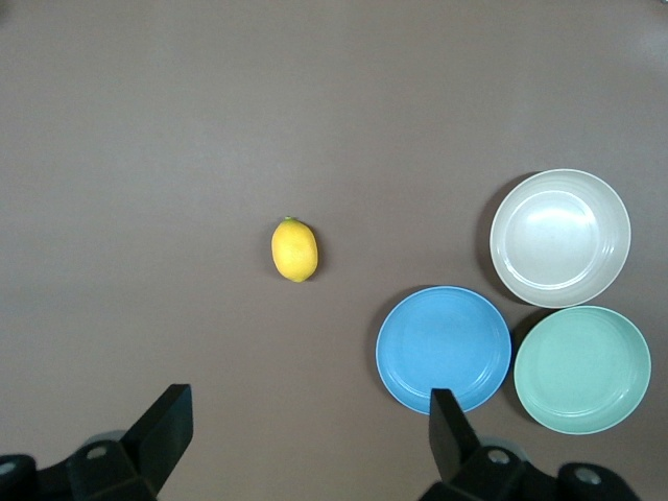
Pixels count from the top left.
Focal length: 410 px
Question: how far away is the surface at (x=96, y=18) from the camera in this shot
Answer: roughly 57.8 centimeters

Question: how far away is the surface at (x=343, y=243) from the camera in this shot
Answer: roughly 60.5 centimeters

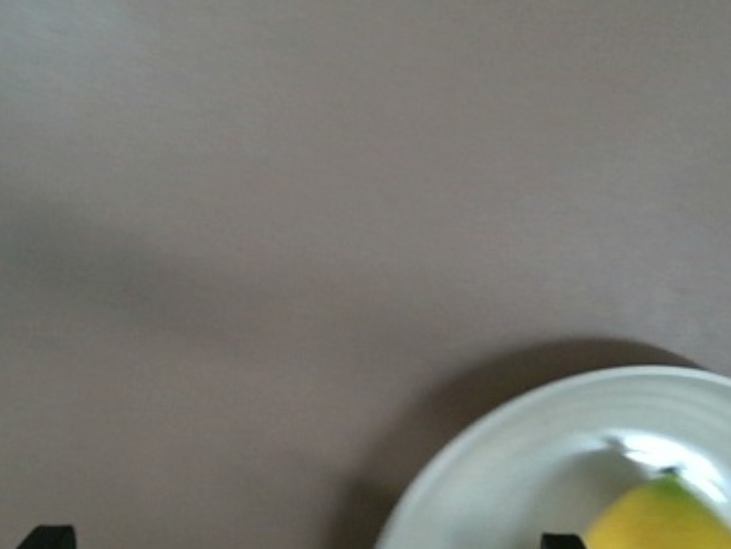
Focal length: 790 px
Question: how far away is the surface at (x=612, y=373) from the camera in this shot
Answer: roughly 26.7 centimeters

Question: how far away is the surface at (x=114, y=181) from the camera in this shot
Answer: roughly 27.4 centimeters

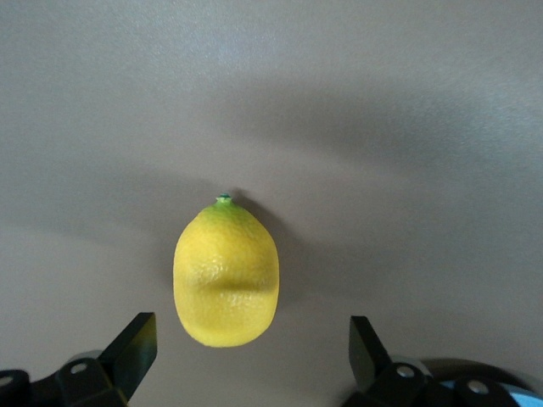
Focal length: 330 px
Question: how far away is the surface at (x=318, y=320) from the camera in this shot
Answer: roughly 24.6 centimeters

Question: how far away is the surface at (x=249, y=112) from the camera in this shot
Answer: roughly 19.3 centimeters

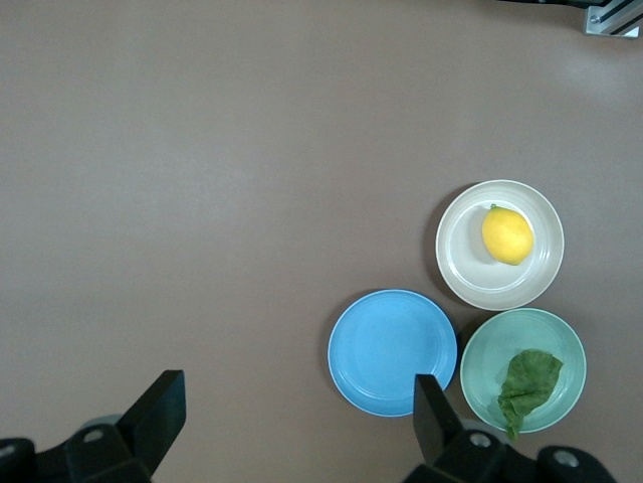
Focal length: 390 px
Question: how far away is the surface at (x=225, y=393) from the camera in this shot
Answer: roughly 61.6 centimeters

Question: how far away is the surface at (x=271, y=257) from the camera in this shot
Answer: roughly 60.5 centimeters

